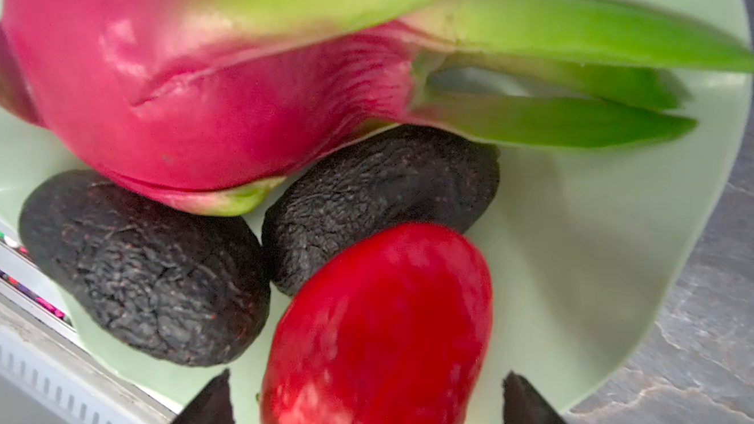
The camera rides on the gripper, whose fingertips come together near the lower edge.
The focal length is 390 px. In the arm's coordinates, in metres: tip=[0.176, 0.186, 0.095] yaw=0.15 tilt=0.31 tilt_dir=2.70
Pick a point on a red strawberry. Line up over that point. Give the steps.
Red strawberry: pixel (377, 354)
Where the gripper would land: (361, 399)
Offset right in the picture: about 0.005 m
Offset up in the picture: about 0.017 m
Picture right, in the arm's axes = (cos(yaw), sin(yaw)) = (cos(0.15), sin(0.15)) = (0.989, 0.149)
Picture up, in the arm's axes = (-sin(yaw), cos(yaw)) = (-0.149, 0.989)
Move = offset right * picture right + offset up * picture up = 0.005 * (0.989, 0.149) + 0.017 * (-0.149, 0.989) = (0.002, 0.018) m
New position = tip + move = (0.176, 0.186) + (0.002, 0.018) = (0.178, 0.204) m
Length of the move = sqrt(0.002^2 + 0.018^2) = 0.018 m
Lined up before the move (within 0.02 m)? 0.018 < 0.02, so yes
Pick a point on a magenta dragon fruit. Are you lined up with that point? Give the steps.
Magenta dragon fruit: pixel (179, 44)
Where the gripper would land: (361, 399)
Offset right in the picture: about -0.035 m
Offset up in the picture: about 0.077 m
Picture right, in the arm's axes = (cos(yaw), sin(yaw)) = (cos(0.15), sin(0.15)) = (0.989, 0.149)
Picture up, in the arm's axes = (-sin(yaw), cos(yaw)) = (-0.149, 0.989)
Move = offset right * picture right + offset up * picture up = -0.035 * (0.989, 0.149) + 0.077 * (-0.149, 0.989) = (-0.046, 0.071) m
New position = tip + move = (0.176, 0.186) + (-0.046, 0.071) = (0.130, 0.257) m
Length of the move = sqrt((-0.046)^2 + 0.071^2) = 0.085 m
Lined up (within 0.02 m)? 0.085 >= 0.02, so no
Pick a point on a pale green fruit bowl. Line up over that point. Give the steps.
Pale green fruit bowl: pixel (584, 263)
Where the gripper would land: (361, 399)
Offset right in the picture: about 0.054 m
Offset up in the picture: about 0.025 m
Picture right, in the arm's axes = (cos(yaw), sin(yaw)) = (cos(0.15), sin(0.15)) = (0.989, 0.149)
Picture up, in the arm's axes = (-sin(yaw), cos(yaw)) = (-0.149, 0.989)
Move = offset right * picture right + offset up * picture up = 0.054 * (0.989, 0.149) + 0.025 * (-0.149, 0.989) = (0.050, 0.033) m
New position = tip + move = (0.176, 0.186) + (0.050, 0.033) = (0.226, 0.219) m
Length of the move = sqrt(0.050^2 + 0.033^2) = 0.060 m
Lined up before the move (within 0.02 m)? 0.060 >= 0.02, so no
